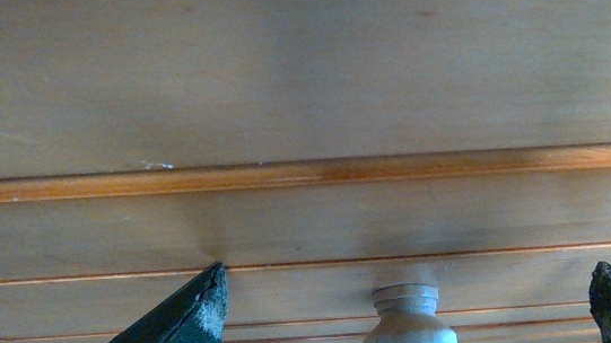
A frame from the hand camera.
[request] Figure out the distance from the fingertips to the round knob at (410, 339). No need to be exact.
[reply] Approximately 3 centimetres.
